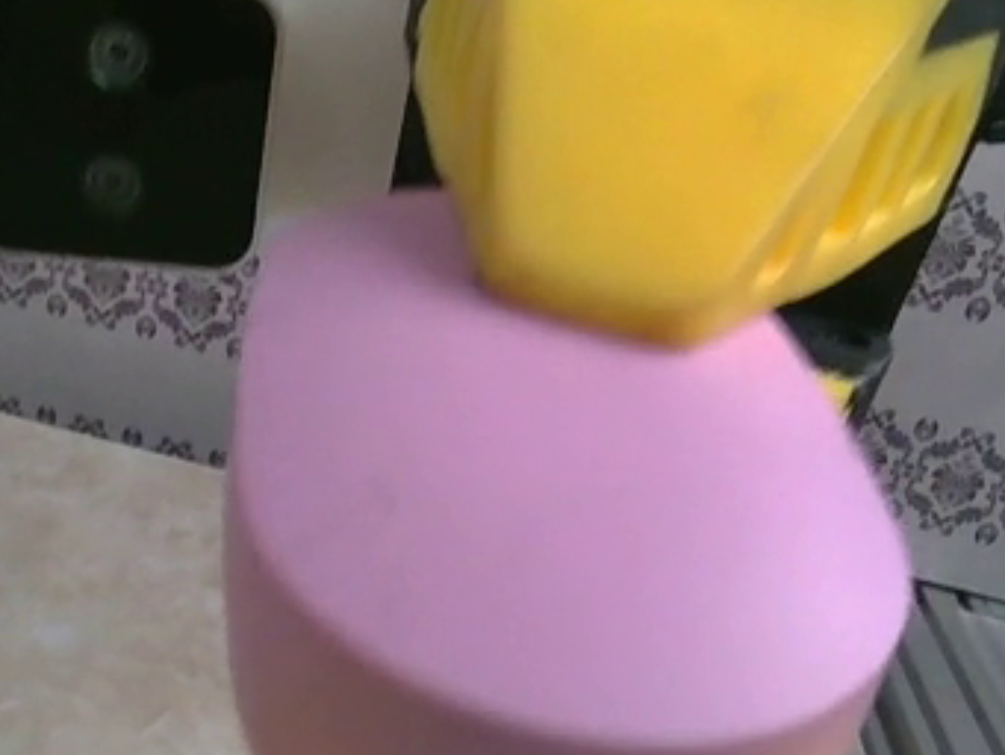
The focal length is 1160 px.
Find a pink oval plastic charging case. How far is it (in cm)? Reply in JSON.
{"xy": [570, 582], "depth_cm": 5.8}
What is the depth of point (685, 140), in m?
0.078
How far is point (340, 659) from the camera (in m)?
0.055
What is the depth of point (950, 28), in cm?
8.7
